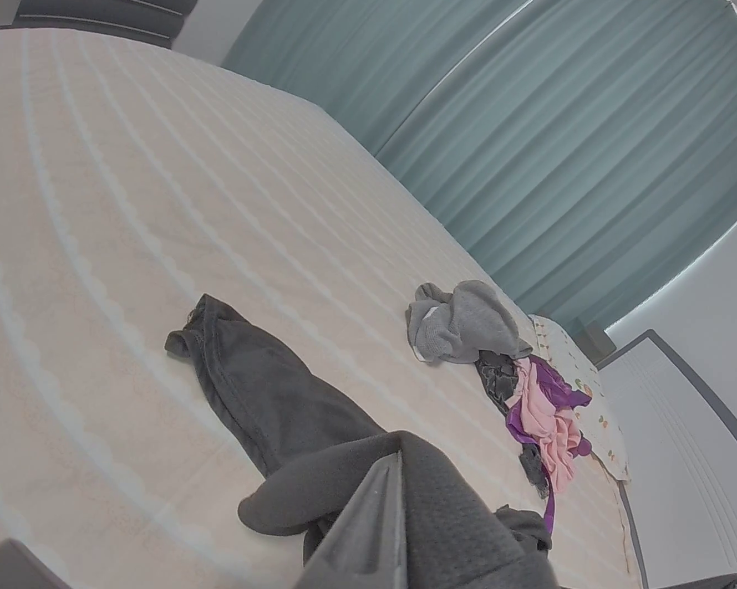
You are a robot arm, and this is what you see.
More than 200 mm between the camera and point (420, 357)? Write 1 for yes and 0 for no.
1
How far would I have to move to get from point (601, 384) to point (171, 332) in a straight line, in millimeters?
1498 mm
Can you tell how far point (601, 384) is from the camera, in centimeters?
100.5 cm
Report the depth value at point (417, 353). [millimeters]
423 mm
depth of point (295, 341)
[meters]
0.302 m
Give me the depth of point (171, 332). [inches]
8.4 in
